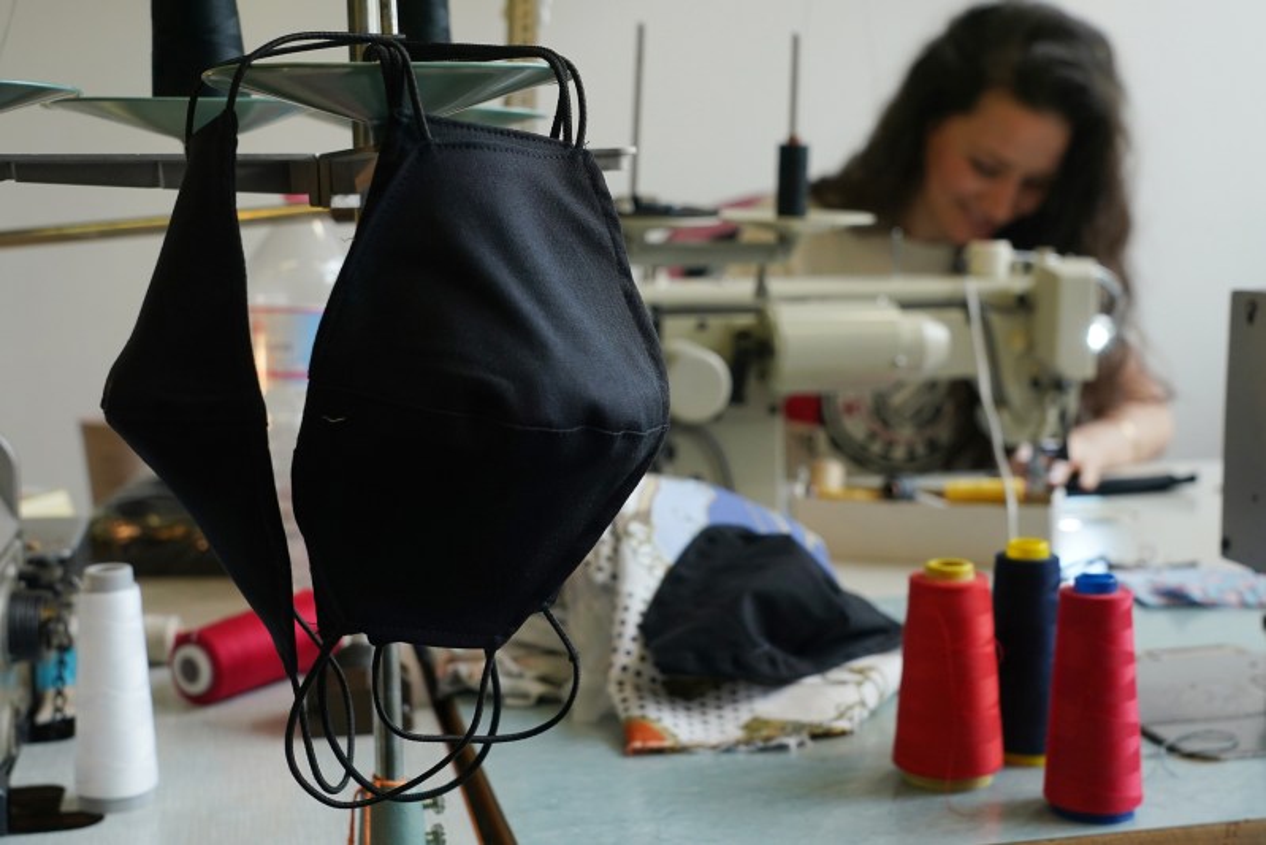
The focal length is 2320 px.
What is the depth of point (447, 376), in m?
1.101
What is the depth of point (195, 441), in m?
1.141
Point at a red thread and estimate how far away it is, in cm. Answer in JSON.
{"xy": [1094, 709], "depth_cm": 150.8}
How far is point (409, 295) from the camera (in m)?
1.111
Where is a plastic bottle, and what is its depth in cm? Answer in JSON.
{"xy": [289, 341], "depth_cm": 185.7}
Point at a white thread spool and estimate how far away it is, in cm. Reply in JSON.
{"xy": [113, 693], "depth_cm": 152.1}
